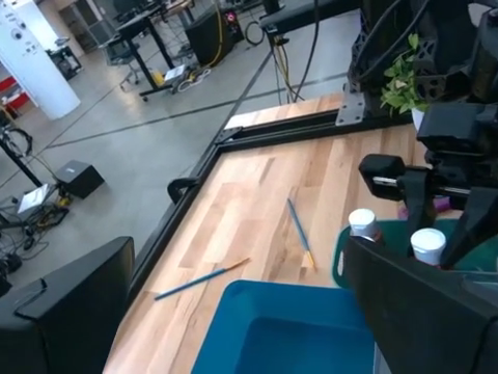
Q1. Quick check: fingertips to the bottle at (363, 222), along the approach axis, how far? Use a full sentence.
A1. Along where the gripper points, the separation between its tips and the bottle at (363, 222) is 22.7 cm.

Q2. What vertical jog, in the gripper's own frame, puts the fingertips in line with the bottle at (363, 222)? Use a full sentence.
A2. In the gripper frame, the vertical correction needed to align with the bottle at (363, 222) is 9.9 cm down.

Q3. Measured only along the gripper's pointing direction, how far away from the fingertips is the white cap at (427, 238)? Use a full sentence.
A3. Ignoring sideways offset, the white cap at (427, 238) is ahead of the fingertips along the approach axis by 17.2 cm.

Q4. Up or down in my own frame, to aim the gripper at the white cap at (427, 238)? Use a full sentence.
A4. In the gripper frame, pointing straight at the white cap at (427, 238) requires the gripper to move down.

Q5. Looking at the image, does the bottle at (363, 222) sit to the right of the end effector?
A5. Yes

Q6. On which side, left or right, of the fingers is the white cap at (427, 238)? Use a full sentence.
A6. For alignment with the white cap at (427, 238), the direction of travel is right.

